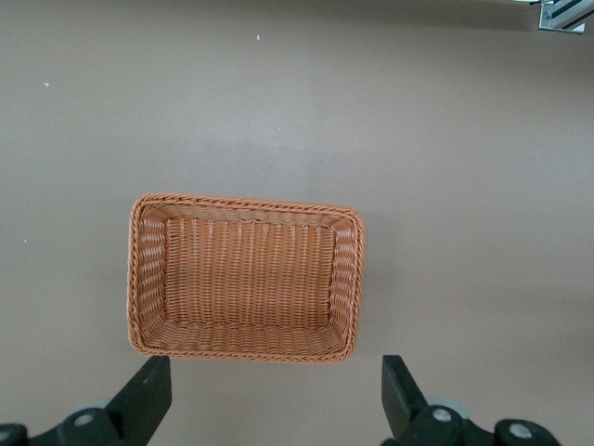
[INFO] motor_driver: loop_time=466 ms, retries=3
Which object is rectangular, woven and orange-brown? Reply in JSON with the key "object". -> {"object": "wicker basket"}
How far off is the surface at 246,98 from the surface at 267,86 (centimeters)? No need to be exact. -> 4 cm
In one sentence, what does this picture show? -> An empty brown wicker basket sits on a plain grey surface, with two black gripper fingers reaching in from the bottom edge.
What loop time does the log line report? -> The log line reports a loop time of 466 ms.
Depth to the brown wicker basket at 246,203, please. Report lengths in centimeters. No need to be exact. -> 53 cm
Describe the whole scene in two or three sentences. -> A rectangular woven basket, empty inside, rests on a smooth grey surface dotted with a few tiny white specks. Two black gripper fingers come in from the bottom left and bottom right. Part of a metallic fixture is visible in the top right corner.
Please estimate how far the brown wicker basket at 246,203 lies from the surface at 204,178. Report lengths in centimeters. No need to be exact. -> 10 cm
The surface at 96,92: less than 40 cm from camera? (Y/N) -> N
